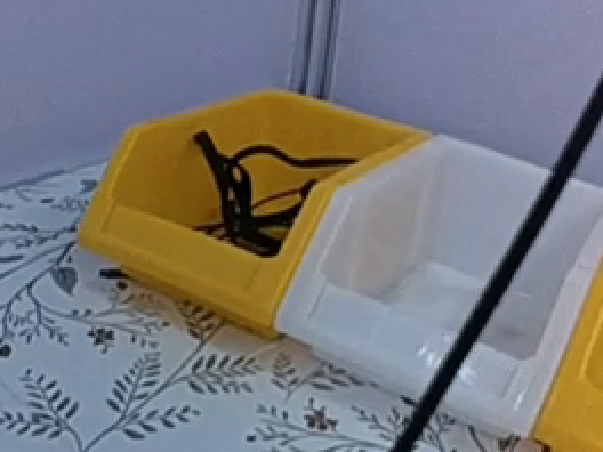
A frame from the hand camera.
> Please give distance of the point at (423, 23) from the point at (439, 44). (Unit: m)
Around 0.025 meters, point to point.
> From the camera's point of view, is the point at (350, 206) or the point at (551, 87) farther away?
The point at (551, 87) is farther.
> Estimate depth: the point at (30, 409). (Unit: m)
0.302 meters, roughly.
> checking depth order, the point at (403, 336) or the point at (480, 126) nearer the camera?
Pretty sure it's the point at (403, 336).
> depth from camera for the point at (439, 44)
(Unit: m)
Approximately 0.708 meters.
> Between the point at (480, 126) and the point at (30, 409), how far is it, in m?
Approximately 0.513 meters.
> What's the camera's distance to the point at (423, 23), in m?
0.713 meters.
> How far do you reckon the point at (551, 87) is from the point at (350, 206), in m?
They're about 0.373 meters apart.
